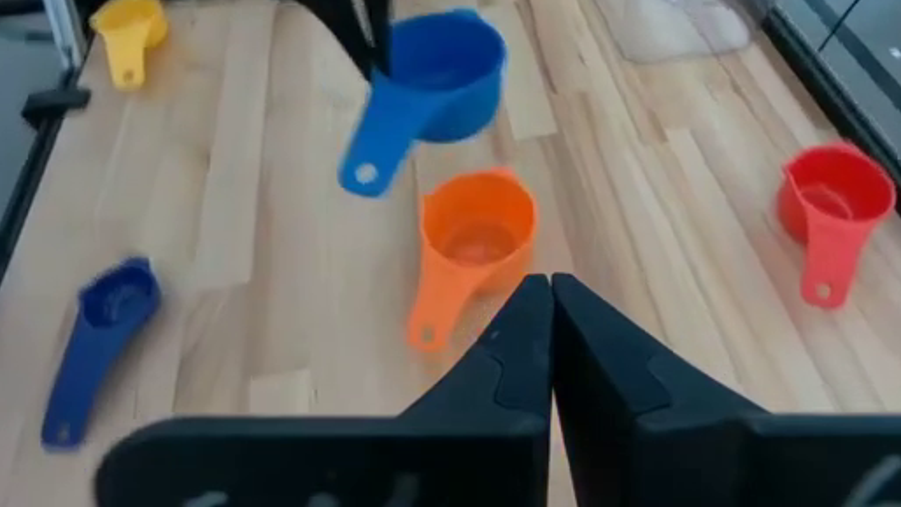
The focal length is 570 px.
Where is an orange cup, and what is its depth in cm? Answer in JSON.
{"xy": [479, 209], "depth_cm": 45.2}
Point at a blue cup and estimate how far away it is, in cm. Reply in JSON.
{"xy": [432, 104], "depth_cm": 30.9}
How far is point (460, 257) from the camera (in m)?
0.451
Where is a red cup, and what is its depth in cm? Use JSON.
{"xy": [838, 186], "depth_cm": 46.8}
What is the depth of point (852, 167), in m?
0.455
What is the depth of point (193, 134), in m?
0.539
